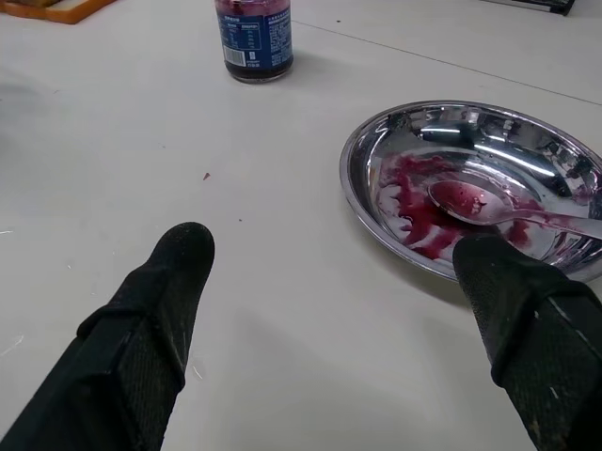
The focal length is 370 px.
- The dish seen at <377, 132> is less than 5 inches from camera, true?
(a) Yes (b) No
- (b) No
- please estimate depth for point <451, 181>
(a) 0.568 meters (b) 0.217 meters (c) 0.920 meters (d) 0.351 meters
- (b) 0.217 meters
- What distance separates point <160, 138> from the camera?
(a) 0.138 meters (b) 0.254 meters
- (b) 0.254 meters
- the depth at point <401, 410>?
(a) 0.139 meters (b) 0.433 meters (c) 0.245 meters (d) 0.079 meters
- (a) 0.139 meters
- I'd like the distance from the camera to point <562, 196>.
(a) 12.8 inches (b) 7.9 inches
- (b) 7.9 inches
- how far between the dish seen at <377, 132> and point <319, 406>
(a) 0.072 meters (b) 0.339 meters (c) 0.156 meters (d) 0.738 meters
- (c) 0.156 meters
